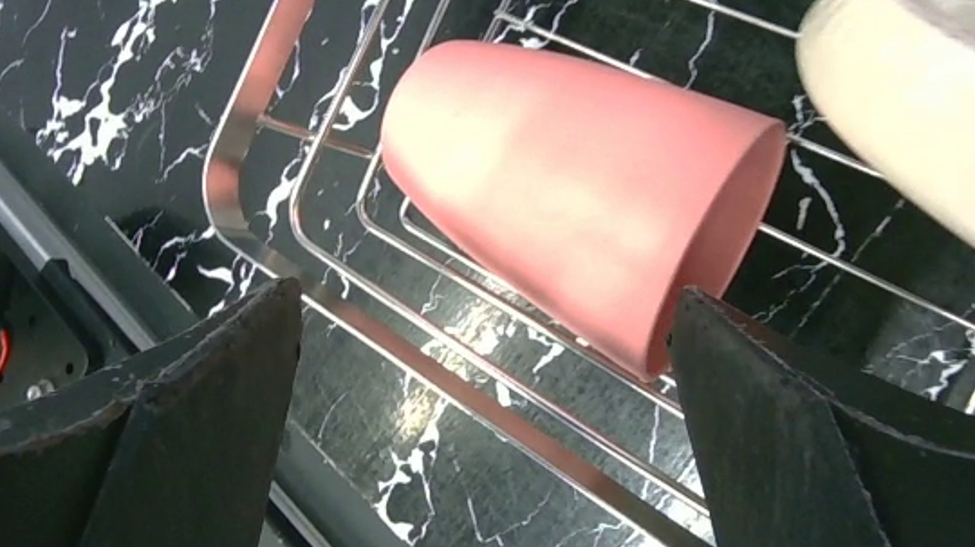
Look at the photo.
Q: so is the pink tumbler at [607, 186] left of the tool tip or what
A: No
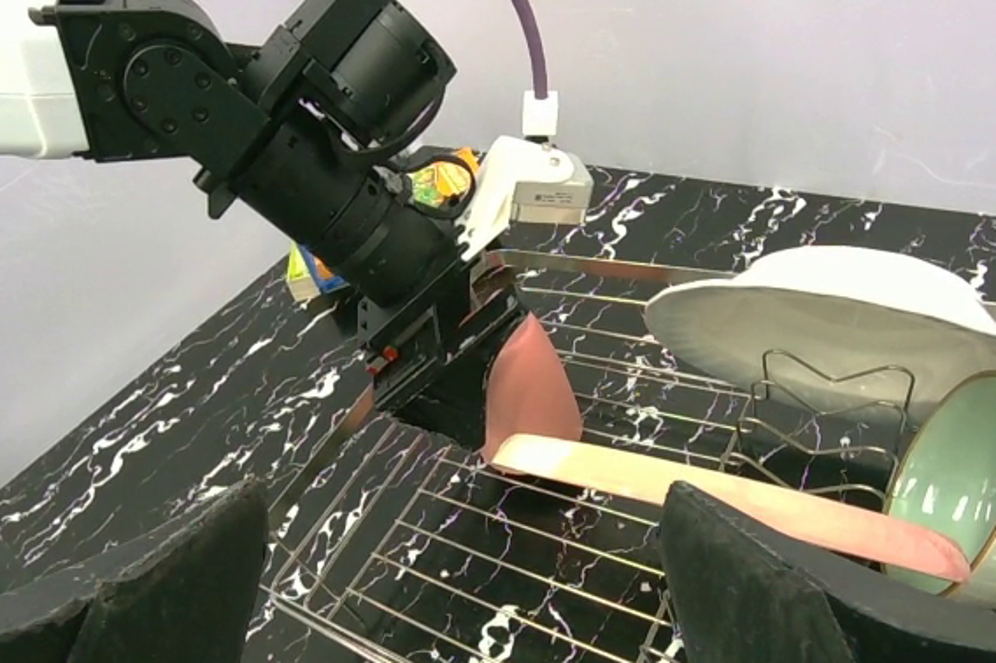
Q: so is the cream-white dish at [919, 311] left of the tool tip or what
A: No
